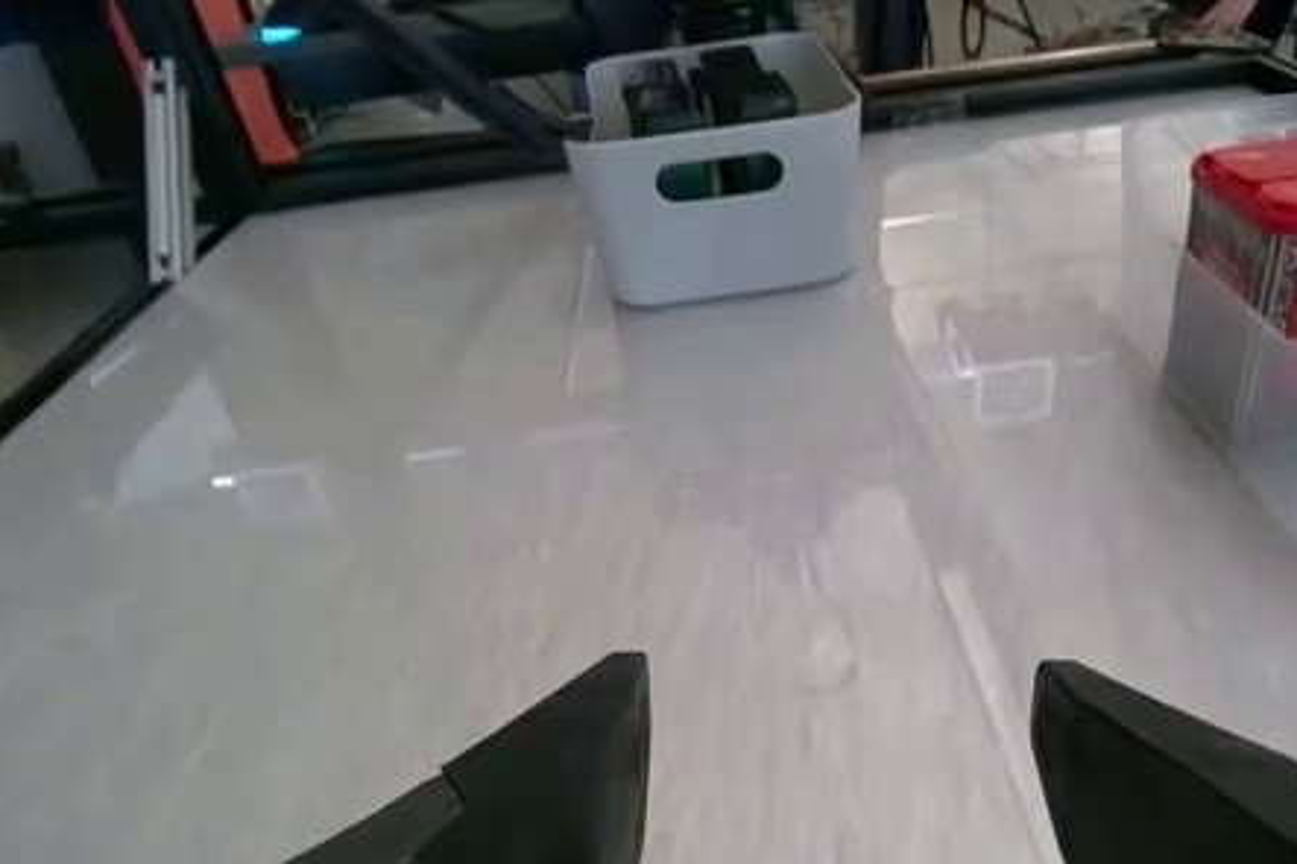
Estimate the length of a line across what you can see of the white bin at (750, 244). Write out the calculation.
True size ≈ 13.0 cm
Opposite edges: (581, 188), (857, 151)
Size in the image = √((857 − 581)² + (188 − 151)²) = 278 px
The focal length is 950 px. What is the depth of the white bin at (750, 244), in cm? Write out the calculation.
Distance from the camera = focal length × true size ÷ size in the image = 950 × 13.0 ÷ 278 = 44.4 cm
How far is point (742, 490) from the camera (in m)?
0.334
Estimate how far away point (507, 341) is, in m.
0.454
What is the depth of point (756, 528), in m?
0.317
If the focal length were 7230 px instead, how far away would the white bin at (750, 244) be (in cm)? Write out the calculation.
Distance from the camera = focal length × true size ÷ size in the image = 7230 × 13.0 ÷ 278 = 338.1 cm
